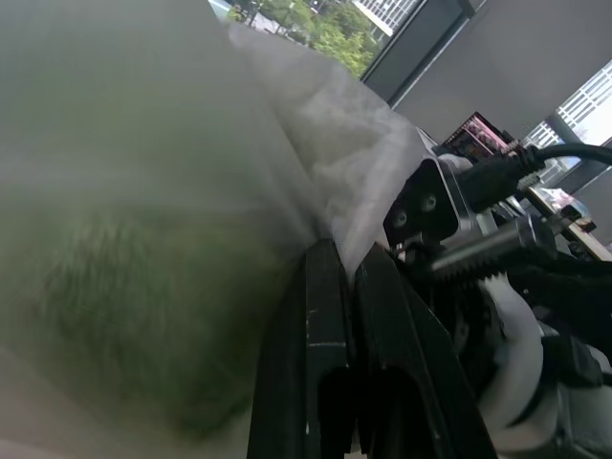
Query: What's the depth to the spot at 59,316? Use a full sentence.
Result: The spot at 59,316 has a depth from the camera of 6.9 centimetres.
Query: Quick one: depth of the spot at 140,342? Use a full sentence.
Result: The spot at 140,342 appears at a camera distance of 7.4 centimetres.
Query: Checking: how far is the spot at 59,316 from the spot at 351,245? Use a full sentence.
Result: Taking depth into account, the spot at 59,316 and the spot at 351,245 are 5.7 centimetres apart.
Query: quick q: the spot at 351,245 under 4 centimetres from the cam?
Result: No.
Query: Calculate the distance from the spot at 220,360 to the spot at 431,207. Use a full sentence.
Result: The spot at 220,360 and the spot at 431,207 sit about 9.0 centimetres from each other.
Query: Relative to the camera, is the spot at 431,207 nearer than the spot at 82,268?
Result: No.
